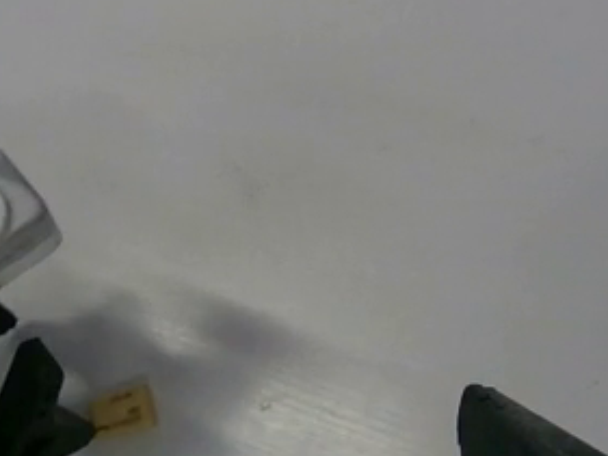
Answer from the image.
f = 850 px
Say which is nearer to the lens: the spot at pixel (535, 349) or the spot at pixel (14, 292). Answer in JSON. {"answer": "spot at pixel (535, 349)"}
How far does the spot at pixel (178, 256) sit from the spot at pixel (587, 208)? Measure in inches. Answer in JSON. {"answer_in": 8.2}
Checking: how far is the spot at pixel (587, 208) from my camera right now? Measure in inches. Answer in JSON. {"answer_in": 16.5}
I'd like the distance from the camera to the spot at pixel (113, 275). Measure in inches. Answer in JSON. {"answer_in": 18.2}
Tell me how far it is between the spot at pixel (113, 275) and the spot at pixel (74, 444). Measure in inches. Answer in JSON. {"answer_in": 3.8}
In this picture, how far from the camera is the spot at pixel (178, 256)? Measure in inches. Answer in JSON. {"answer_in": 18.1}
